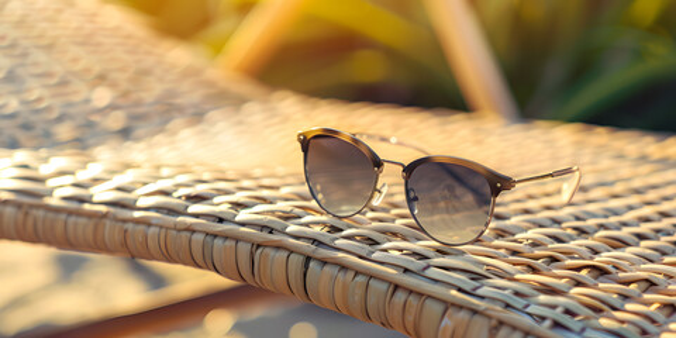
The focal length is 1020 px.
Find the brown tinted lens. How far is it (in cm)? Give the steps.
Location: (449, 202)
Endpoints: (411, 173), (483, 227)
Size in pixels = √((483 - 411)² + (227 - 173)²) = 90 px
Physical size ≈ 5.4 cm
Distance from the camera = focal length · physical size / size in pixels = 1020 · 5.4 / 90 = 61.2 cm
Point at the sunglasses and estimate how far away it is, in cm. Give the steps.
Location: (427, 185)
Endpoints: (306, 165), (568, 202)
Size in pixels = √((568 - 306)² + (202 - 165)²) = 265 px
Physical size ≈ 16.1 cm
Distance from the camera = focal length · physical size / size in pixels = 1020 · 16.1 / 265 = 62.0 cm
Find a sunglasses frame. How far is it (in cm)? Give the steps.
Location: (410, 168)
Endpoints: (303, 154), (571, 196)
Size in pixels = √((571 - 303)² + (196 - 154)²) = 271 px
Physical size ≈ 15.9 cm
Distance from the camera = focal length · physical size / size in pixels = 1020 · 15.9 / 271 = 59.8 cm
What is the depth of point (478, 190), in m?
0.604
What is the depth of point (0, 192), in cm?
68.4
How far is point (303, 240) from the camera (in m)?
0.588
